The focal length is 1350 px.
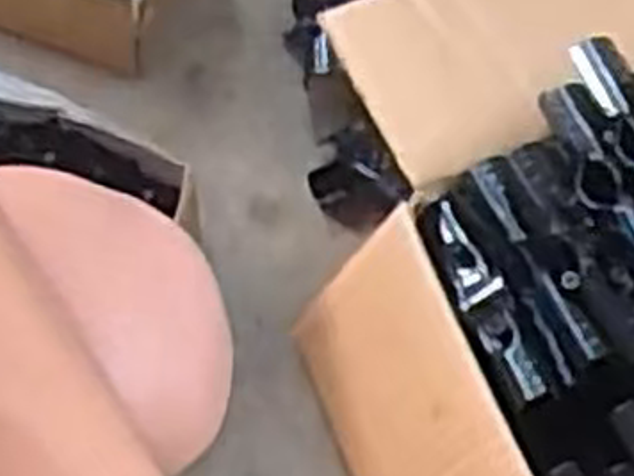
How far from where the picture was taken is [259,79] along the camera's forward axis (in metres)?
0.930

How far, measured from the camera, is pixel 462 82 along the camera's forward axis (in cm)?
79.0

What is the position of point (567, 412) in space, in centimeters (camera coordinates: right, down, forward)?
(12.7, 8.9, 69.9)

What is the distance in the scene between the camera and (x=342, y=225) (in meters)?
0.889

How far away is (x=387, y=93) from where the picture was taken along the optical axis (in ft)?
2.593

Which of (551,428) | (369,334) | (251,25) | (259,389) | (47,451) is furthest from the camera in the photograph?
(251,25)

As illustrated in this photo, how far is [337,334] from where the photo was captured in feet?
2.619

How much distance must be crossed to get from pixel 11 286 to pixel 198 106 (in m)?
0.617

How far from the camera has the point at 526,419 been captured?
27.71 inches

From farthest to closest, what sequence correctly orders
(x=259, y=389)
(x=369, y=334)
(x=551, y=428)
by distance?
1. (x=259, y=389)
2. (x=369, y=334)
3. (x=551, y=428)

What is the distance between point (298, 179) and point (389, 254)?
16.3 centimetres

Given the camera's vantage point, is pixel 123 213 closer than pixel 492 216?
Yes

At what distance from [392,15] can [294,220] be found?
155 mm

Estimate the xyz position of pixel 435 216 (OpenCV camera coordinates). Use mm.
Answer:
(66, -12, 760)

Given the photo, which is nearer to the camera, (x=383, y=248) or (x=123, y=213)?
(x=123, y=213)

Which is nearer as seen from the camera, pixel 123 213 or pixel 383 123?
pixel 123 213

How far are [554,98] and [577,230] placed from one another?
3.23 inches

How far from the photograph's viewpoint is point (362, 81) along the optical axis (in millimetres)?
799

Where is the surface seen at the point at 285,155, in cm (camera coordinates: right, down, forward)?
(-2.1, -5.5, 90.8)

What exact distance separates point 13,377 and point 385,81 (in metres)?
0.516

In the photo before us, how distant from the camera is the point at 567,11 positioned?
0.804 m

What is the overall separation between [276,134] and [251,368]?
159mm

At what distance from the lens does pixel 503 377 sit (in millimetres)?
716
